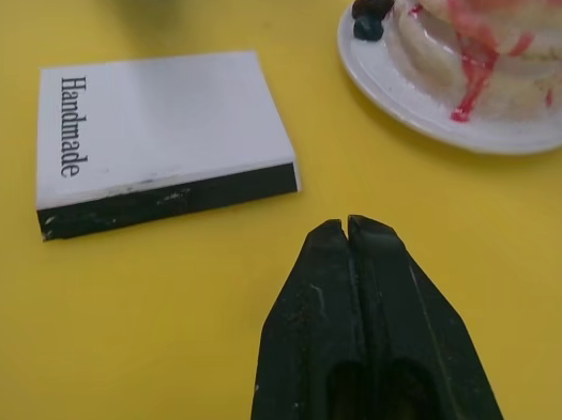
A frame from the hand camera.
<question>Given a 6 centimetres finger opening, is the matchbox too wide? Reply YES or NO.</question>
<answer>YES</answer>
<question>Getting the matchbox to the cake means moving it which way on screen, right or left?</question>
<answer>right</answer>
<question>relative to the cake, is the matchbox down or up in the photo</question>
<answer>down</answer>
